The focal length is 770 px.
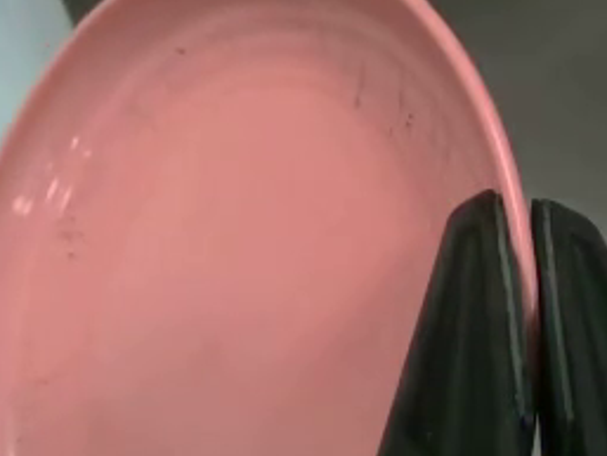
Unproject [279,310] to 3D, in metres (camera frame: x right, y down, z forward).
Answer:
(-0.004, 0.017, 0.158)

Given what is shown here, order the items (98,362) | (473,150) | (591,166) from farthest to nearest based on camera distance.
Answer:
1. (591,166)
2. (98,362)
3. (473,150)

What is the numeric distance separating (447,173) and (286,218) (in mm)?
41

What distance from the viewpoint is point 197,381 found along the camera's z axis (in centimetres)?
17.2

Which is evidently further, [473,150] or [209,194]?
[209,194]

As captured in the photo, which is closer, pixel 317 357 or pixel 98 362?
pixel 317 357

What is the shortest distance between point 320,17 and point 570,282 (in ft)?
0.272

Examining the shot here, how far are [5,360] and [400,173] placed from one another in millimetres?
120

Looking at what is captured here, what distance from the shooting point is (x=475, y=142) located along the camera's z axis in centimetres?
12.1

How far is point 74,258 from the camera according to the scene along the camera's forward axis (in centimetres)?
20.0

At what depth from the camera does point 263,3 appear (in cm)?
16.2

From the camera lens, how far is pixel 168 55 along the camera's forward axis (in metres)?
0.181

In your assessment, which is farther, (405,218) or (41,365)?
(41,365)

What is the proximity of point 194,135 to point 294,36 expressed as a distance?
35 millimetres

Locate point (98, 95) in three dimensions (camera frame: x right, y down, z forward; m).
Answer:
(-0.046, -0.031, 0.192)

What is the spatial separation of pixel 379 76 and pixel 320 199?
2.7 centimetres

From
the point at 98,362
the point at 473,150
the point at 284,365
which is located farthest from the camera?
the point at 98,362

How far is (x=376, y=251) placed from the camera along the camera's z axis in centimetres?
14.2

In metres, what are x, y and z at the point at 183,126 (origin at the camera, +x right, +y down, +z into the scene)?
(-0.025, -0.023, 0.182)

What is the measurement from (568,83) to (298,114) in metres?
0.345

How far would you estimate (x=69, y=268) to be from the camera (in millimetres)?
201

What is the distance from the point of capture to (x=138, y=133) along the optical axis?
0.190 m

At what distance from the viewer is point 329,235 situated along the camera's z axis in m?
0.151
